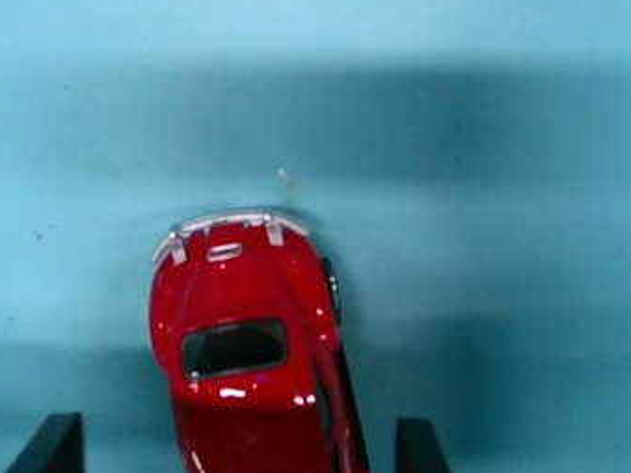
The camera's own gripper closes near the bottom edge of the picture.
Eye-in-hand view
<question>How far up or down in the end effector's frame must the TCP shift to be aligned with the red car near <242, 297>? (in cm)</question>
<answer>Up 3.4 cm</answer>
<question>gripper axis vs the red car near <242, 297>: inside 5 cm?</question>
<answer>Yes</answer>
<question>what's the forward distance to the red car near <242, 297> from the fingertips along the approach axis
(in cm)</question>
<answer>Around 0.6 cm</answer>
